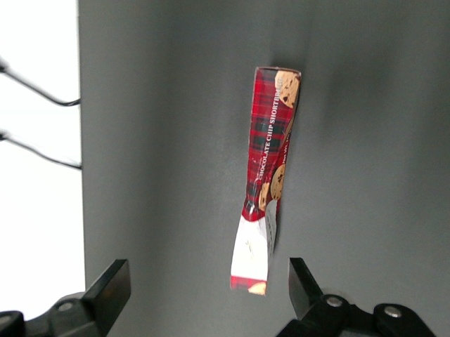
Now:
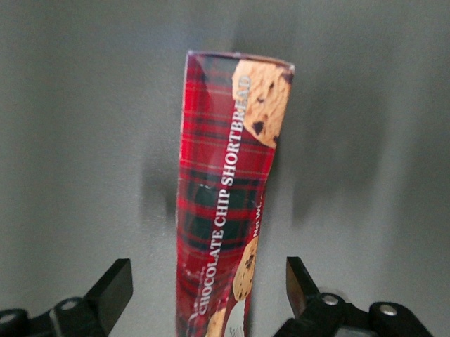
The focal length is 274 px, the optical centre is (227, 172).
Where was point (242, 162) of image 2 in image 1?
[279, 113]
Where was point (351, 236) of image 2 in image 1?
[340, 164]
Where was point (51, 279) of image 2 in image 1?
[164, 190]
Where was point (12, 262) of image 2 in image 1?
[143, 181]
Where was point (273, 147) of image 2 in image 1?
[291, 107]
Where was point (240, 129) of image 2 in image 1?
[278, 100]
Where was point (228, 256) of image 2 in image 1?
[271, 155]
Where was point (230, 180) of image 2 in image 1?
[273, 121]
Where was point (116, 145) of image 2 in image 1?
[205, 112]
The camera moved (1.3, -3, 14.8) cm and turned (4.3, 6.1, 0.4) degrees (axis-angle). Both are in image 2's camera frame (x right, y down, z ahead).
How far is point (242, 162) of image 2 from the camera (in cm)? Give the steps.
In image 1: (279, 113)
Lens distortion: small
Without the rotation = (279, 113) rotated by (-4.3, -6.1, -0.4) degrees = (248, 135)
Disparity in y = 135 − 162 = -27 px
Pixels from centre = 135 − 172 = -37 px
Depth = (focal length × move down − pixels from centre × move ahead) / disparity = (274 × (-3) − (-37) × 14.8) / (-27) = (-822 − (-547.6)) / (-27) = -274.4 / (-27) = 10.2 cm
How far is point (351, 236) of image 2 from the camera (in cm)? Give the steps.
In image 1: (340, 164)
Lens distortion: small
Without the rotation = (340, 164) rotated by (-4.3, -6.1, -0.4) degrees = (307, 184)
Disparity in y = 184 − 236 = -52 px
Pixels from centre = 184 − 172 = 12 px
Depth = (focal length × move down − pixels from centre × move ahead) / disparity = (274 × (-3) − 12 × 14.8) / (-52) = (-822 − 177.6) / (-52) = -999.6 / (-52) = 19.2 cm
